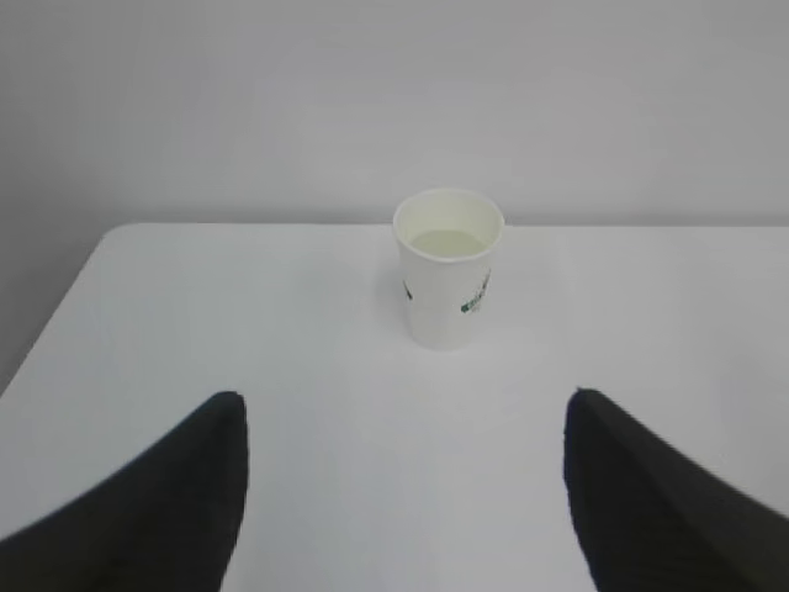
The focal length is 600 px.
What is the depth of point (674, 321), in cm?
52.8
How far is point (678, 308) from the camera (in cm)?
53.9
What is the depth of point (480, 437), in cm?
44.7
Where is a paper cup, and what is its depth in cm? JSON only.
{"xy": [449, 267], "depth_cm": 41.6}
